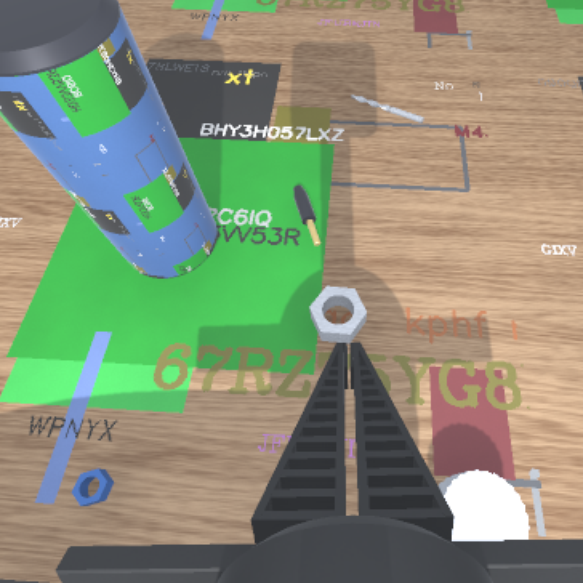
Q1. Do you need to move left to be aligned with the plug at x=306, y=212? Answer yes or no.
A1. yes

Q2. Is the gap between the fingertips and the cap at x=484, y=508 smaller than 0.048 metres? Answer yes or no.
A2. no

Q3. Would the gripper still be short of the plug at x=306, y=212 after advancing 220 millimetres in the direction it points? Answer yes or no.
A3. no

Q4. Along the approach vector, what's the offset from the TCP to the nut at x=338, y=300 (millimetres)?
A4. 54

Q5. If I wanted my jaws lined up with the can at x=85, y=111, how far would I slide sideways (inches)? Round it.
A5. 3 left

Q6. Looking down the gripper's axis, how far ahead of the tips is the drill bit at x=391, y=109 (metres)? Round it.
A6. 0.18

